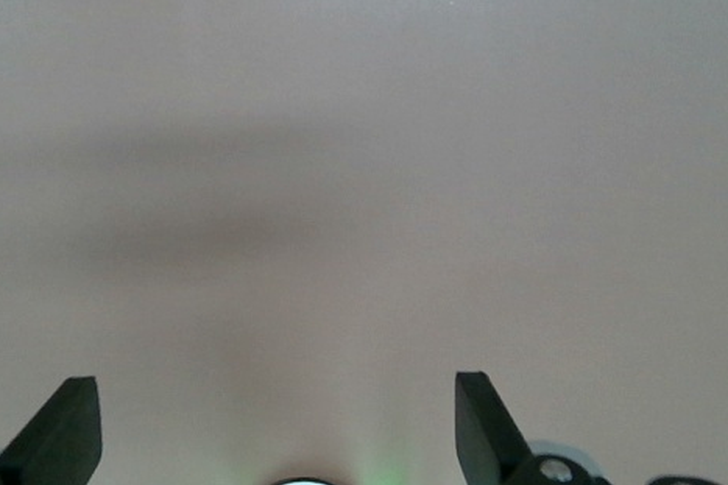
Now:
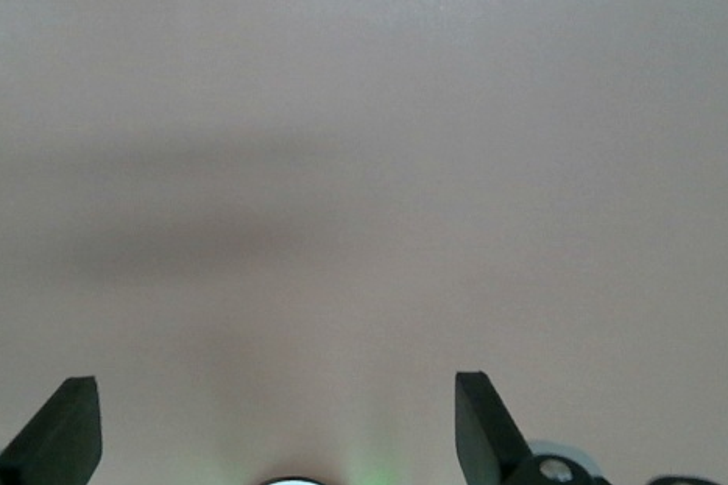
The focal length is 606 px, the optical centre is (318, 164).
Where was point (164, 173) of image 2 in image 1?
[170, 174]
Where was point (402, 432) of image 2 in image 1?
[413, 432]
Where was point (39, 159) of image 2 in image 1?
[42, 161]
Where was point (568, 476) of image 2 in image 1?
on the gripper
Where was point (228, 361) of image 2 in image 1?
[236, 362]
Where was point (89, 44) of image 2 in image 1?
[92, 43]
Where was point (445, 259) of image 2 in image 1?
[455, 258]
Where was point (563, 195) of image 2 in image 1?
[575, 192]
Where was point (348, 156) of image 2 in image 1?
[357, 155]
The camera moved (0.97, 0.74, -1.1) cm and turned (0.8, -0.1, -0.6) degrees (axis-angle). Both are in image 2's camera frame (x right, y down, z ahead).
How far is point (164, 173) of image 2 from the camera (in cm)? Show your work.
Match in image 1: (170, 174)
Lens distortion: small
With the camera's turn undone = (170, 174) rotated by (-0.8, 0.1, 0.6) degrees = (171, 181)
Parallax in y = 181 − 173 = 8 px, too small to triangulate
Depth by eye ≈ 65.7 cm
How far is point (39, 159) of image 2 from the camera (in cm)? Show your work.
Match in image 1: (42, 161)
Lens distortion: small
With the camera's turn undone = (42, 161) rotated by (-0.8, 0.1, 0.6) degrees = (43, 167)
Parallax in y = 167 − 159 = 8 px, too small to triangulate
Depth by eye ≈ 65.7 cm
